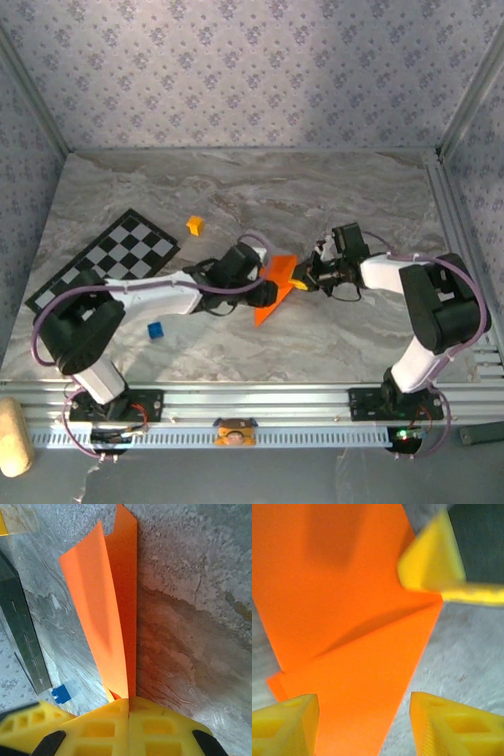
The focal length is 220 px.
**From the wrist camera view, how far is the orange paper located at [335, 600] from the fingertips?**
Approx. 6.2 cm.

